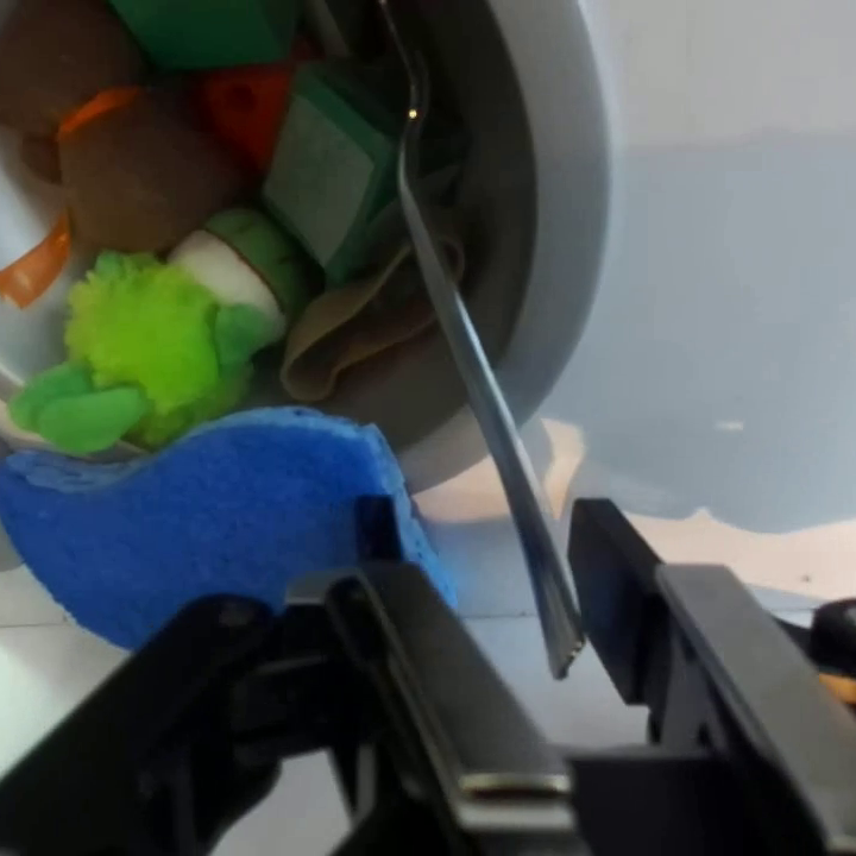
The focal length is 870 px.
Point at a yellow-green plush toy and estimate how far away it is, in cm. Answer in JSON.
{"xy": [174, 322], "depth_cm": 19.3}
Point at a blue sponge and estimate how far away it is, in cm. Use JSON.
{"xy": [215, 518], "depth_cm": 19.1}
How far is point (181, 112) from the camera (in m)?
0.189
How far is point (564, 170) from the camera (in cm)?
12.2
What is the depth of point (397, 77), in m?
0.170
